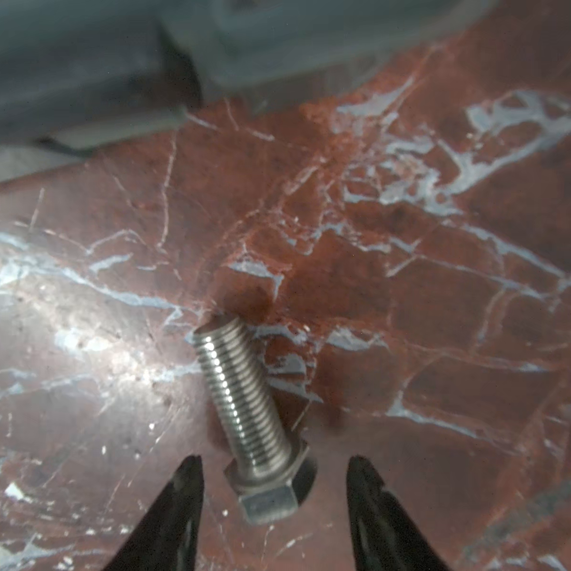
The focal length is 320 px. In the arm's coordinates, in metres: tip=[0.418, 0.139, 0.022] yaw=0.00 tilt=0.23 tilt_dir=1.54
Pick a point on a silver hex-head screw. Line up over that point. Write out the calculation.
Silver hex-head screw: pixel (246, 410)
Spot straight below the gripper: (267, 472)
Offset right in the image ≈ -0.005 m
Offset up in the image ≈ 0.021 m
Image right, in the arm's axes = (cos(yaw), sin(yaw)) = (cos(0.00), sin(0.00)) = (1.000, 0.000)
Image up, in the arm's axes = (-sin(yaw), cos(yaw)) = (0.000, 1.000)
Move = offset right · image right + offset up · image up = -0.005 · (1.000, 0.000) + 0.021 · (0.000, 1.000) = (-0.005, 0.021) m
Goal = tip + move = (0.418, 0.139) + (-0.005, 0.021) = (0.413, 0.160) m
Distance to move = √((-0.005)² + 0.021²) = 0.022 m
Lined up to begin with (within 0.02 m)? 0.022 ≥ 0.02, so no
